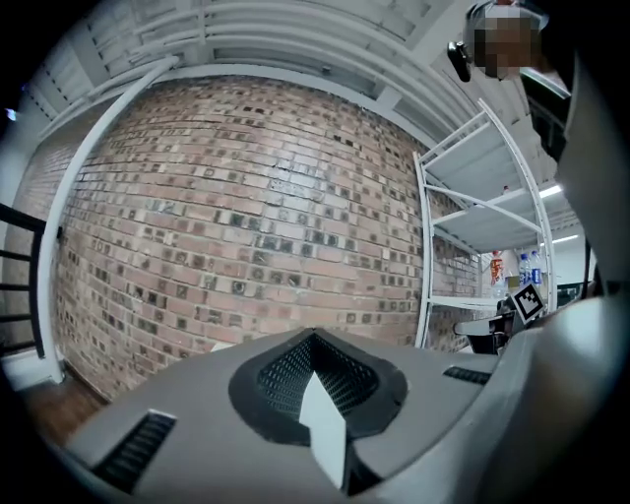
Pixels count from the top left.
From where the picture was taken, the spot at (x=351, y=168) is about 711mm away.
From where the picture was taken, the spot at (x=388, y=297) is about 650mm away.
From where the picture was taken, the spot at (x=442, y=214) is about 896mm away.
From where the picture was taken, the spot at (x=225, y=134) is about 556mm away.
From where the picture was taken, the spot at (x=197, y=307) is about 436mm away.
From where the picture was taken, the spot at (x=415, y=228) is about 774mm away.
